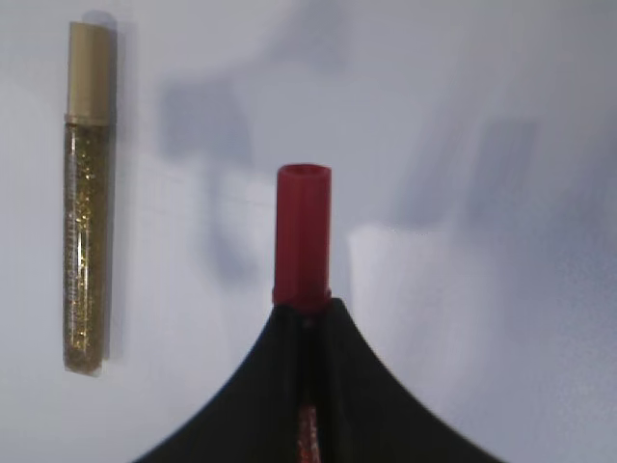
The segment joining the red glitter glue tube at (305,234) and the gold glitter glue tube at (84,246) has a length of 107 mm.
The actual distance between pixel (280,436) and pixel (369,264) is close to 113 mm.
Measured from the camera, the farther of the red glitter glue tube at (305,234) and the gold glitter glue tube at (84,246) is the gold glitter glue tube.
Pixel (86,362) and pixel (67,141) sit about 85 mm from each other.
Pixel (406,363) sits 183 mm from the camera.
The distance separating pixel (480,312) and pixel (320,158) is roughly 81 mm.
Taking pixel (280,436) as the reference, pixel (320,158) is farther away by 102 mm.
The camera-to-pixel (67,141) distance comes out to 162 mm.
